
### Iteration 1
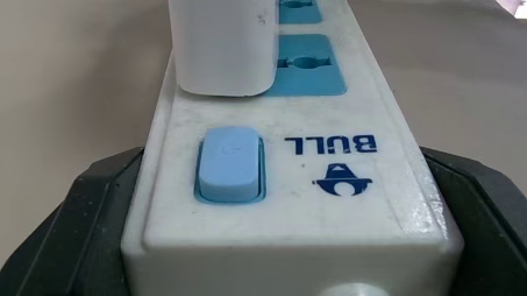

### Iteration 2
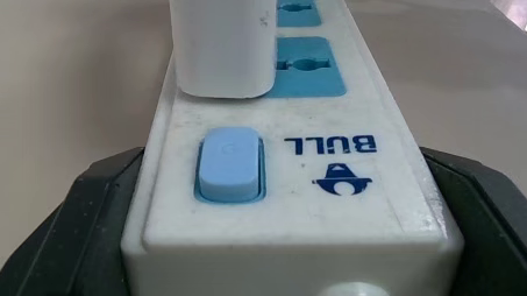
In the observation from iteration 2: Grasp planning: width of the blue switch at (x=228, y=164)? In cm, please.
1.2 cm.

